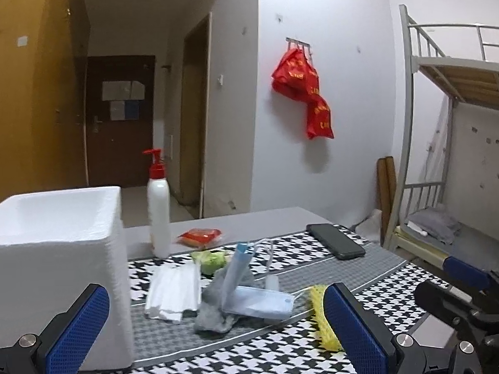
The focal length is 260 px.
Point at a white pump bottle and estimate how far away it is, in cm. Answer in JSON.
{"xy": [158, 211], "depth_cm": 44.1}
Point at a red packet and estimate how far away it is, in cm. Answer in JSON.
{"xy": [199, 237], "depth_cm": 51.7}
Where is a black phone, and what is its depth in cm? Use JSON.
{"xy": [335, 241], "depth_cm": 52.7}
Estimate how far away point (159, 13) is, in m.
2.75
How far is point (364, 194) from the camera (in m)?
2.05
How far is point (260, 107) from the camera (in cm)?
141.9
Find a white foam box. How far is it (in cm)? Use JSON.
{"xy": [46, 270], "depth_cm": 17.3}
